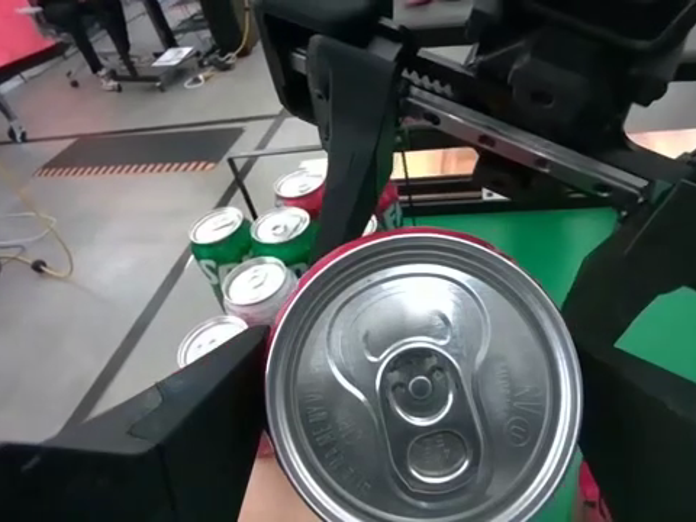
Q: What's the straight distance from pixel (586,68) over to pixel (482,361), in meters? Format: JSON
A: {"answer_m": 0.100}
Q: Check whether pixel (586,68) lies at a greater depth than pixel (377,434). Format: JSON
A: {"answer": true}
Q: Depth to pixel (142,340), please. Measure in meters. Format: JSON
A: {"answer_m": 1.849}
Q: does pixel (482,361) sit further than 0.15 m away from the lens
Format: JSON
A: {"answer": false}
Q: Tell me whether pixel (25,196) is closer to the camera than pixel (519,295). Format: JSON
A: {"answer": false}
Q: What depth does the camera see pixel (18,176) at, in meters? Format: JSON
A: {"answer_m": 3.222}
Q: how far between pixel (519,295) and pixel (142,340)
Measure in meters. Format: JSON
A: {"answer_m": 1.970}
